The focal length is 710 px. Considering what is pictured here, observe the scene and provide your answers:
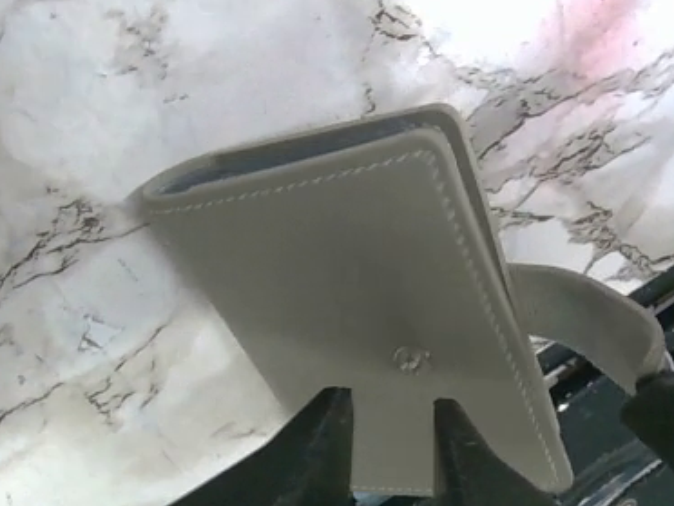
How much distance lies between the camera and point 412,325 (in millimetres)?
154

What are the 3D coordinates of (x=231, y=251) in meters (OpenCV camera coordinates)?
(-0.024, 0.000, 0.165)

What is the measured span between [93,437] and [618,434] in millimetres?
205

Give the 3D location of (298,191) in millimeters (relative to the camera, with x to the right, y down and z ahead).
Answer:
(-7, -12, 145)

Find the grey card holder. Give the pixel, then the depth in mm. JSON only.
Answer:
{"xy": [357, 291], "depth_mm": 155}

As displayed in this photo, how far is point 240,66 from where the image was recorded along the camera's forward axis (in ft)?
0.57

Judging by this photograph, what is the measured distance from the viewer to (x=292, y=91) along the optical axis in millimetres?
181

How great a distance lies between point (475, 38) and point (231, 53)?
2.64 inches

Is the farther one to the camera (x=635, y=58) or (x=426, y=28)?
(x=635, y=58)

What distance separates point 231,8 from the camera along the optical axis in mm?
170

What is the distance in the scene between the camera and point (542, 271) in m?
0.15

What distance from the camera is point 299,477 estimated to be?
95 millimetres

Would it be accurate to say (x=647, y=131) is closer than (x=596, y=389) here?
Yes

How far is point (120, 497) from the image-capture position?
19.9 centimetres

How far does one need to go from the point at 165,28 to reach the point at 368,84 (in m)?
0.05

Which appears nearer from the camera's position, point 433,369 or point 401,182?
point 401,182

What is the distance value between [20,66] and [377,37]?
0.268ft

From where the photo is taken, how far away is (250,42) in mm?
174
